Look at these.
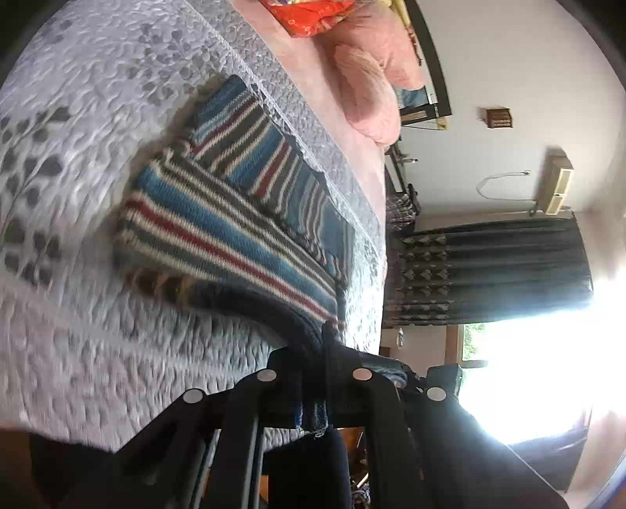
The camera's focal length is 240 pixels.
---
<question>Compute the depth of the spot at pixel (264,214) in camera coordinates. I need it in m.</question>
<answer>0.38 m</answer>
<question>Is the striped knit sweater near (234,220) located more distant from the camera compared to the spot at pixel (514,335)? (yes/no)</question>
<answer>no</answer>
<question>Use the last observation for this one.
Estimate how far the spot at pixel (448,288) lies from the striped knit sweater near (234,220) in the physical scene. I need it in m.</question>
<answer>2.49 m</answer>
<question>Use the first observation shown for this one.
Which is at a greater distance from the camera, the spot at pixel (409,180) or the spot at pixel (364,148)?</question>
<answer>the spot at pixel (409,180)</answer>
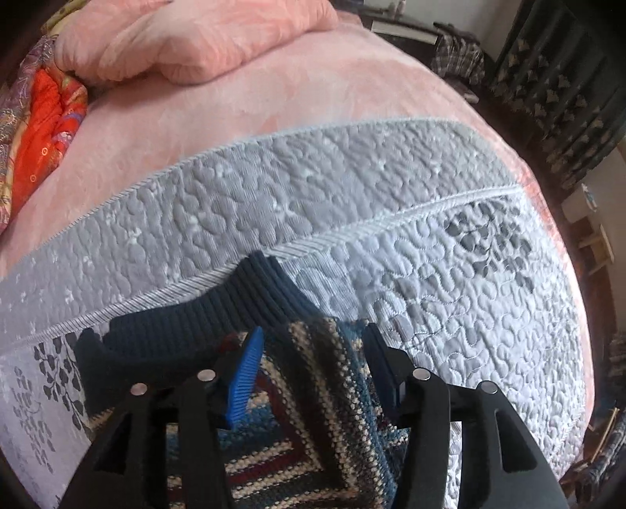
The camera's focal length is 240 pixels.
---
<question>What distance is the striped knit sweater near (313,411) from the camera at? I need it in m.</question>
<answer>0.14 m</answer>
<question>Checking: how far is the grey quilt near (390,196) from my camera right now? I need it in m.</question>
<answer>0.24 m</answer>
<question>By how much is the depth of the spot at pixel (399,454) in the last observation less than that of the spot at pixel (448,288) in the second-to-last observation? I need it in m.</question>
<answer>2.11 m</answer>
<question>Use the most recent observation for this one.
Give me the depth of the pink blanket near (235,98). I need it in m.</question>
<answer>0.29 m</answer>
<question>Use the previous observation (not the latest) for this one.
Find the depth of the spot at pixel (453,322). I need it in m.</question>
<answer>2.07 m</answer>
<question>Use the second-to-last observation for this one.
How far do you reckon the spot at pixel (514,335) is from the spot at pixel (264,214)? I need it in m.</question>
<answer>2.82 m</answer>
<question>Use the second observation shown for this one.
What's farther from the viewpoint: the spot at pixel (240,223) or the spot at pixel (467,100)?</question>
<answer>the spot at pixel (467,100)</answer>
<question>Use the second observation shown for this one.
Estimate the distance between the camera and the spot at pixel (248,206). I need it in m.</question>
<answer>0.23 m</answer>
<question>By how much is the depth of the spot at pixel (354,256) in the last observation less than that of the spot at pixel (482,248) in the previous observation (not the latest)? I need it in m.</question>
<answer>1.98 m</answer>
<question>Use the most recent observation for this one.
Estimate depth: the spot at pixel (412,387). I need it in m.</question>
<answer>0.07 m</answer>
